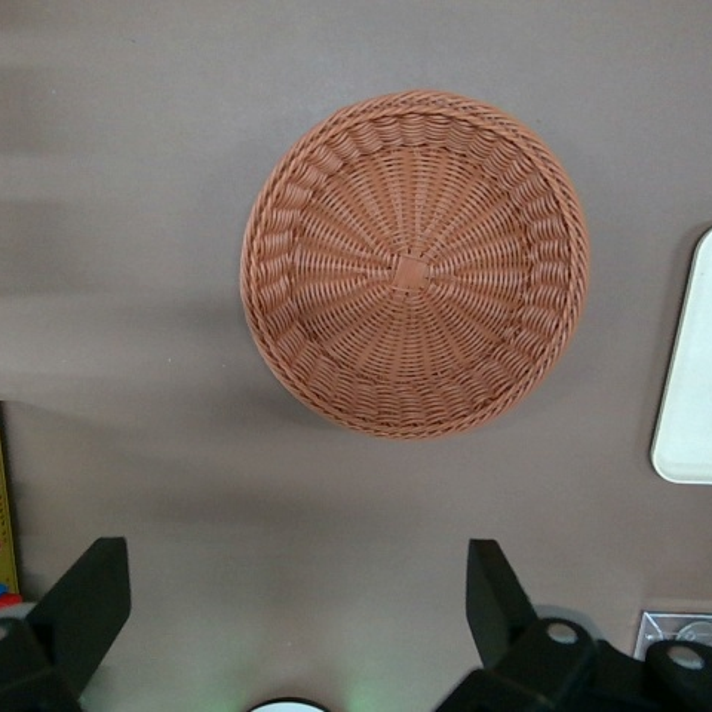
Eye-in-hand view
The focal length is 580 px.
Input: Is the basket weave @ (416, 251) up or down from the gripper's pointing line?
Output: up
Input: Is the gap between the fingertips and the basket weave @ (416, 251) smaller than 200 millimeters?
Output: no
